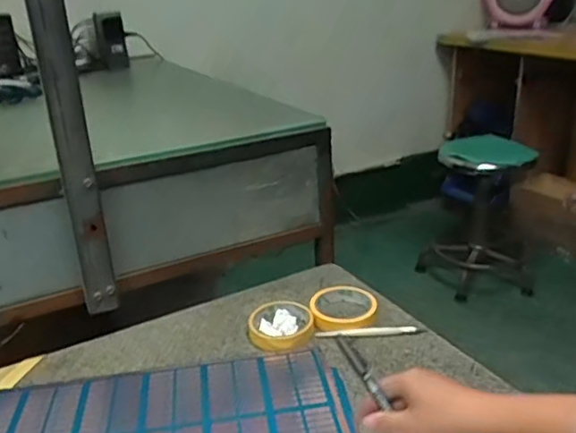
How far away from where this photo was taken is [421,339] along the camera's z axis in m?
0.750

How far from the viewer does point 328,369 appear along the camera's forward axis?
2.311ft

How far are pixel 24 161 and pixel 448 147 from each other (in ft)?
4.312

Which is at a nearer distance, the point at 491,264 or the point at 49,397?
the point at 49,397

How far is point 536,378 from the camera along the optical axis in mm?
1494

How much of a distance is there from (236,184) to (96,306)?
0.845 feet

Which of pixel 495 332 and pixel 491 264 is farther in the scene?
pixel 491 264

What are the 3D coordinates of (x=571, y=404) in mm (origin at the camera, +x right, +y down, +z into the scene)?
(216, 143, 436)

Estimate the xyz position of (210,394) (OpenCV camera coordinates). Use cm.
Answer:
(-8.8, 20.3, 65.5)

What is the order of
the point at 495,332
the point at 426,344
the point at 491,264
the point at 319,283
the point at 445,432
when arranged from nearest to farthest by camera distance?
the point at 445,432, the point at 426,344, the point at 319,283, the point at 495,332, the point at 491,264

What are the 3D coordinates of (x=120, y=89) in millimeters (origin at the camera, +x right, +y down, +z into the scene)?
(-433, -326, 1477)

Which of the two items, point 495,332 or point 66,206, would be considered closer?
point 66,206

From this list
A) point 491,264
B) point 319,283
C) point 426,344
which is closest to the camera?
point 426,344

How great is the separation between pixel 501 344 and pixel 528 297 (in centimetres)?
33.8

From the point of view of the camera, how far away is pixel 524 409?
17.68 inches

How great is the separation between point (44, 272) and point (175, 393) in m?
0.234

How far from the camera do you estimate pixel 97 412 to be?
2.107ft

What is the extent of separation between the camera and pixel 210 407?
2.091 ft

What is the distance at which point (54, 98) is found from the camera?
640 millimetres

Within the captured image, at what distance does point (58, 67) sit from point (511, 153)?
1563mm

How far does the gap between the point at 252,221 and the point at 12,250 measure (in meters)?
0.337

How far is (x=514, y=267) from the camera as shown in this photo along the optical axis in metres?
1.932

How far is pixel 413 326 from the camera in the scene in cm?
77.3
